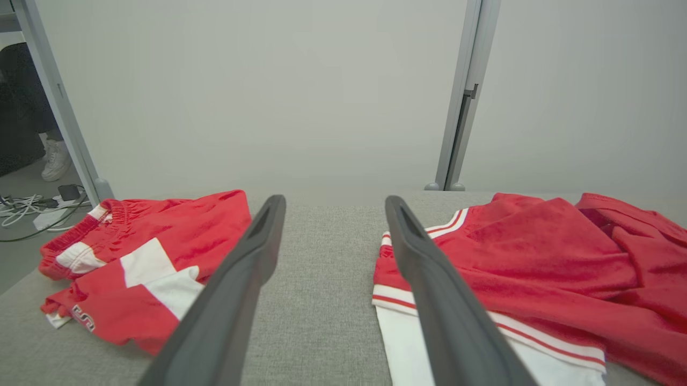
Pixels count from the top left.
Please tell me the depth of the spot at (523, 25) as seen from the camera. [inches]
It's roughly 21.7 inches from the lens.
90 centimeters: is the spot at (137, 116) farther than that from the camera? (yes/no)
no
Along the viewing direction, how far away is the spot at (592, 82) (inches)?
Somewhere near 23.4 inches.
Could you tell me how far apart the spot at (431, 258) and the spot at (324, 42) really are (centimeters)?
The distance is about 61.4 centimeters.
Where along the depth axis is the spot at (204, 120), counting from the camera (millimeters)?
The depth is 669 millimeters.
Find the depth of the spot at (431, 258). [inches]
Estimated at 3.0 inches.
